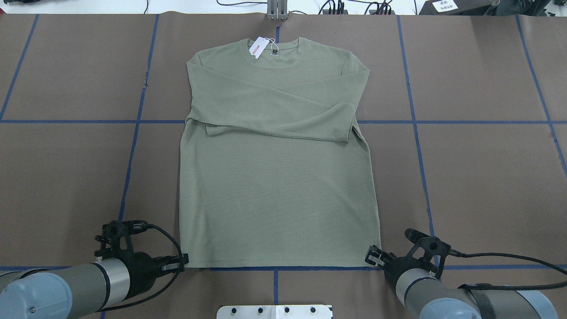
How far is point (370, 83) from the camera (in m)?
0.944
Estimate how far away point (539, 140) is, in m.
0.893
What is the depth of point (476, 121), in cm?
90.5
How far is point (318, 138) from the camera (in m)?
0.877
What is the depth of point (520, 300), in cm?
45.6
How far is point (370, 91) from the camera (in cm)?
93.7
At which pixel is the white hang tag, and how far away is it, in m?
(258, 47), 0.982 m
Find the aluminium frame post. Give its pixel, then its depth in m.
(276, 9), 0.987 m
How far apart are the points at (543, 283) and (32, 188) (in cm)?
132.2
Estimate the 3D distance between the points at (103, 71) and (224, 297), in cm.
75.7
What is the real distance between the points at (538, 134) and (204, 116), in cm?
96.3
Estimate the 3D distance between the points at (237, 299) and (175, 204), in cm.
28.4
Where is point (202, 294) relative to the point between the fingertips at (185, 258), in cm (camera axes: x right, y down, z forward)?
2.6, 10.0, 4.0
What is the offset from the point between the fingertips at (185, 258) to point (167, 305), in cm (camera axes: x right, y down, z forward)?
-5.3, 12.2, 3.0
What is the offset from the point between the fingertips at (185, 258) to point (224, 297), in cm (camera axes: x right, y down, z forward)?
8.0, 10.4, 3.8
